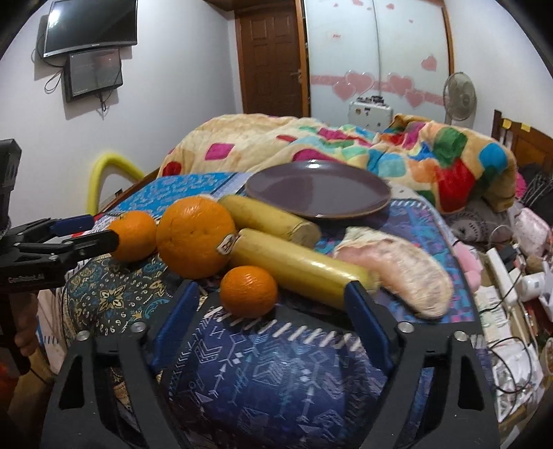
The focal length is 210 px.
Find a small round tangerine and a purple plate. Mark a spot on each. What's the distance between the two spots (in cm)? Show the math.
Small round tangerine: pixel (249, 291), depth ~ 12.3 cm
Purple plate: pixel (318, 194), depth ~ 27.8 cm
Offset in the image plane ~ 11.2 cm
Depth offset = 27.8 - 12.3 = 15.5 cm
Total distance = sqrt(offset in the image plane**2 + depth offset**2) = sqrt(11.2**2 + 15.5**2) = 19.1 cm
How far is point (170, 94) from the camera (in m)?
1.402
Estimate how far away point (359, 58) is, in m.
1.371
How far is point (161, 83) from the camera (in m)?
1.261
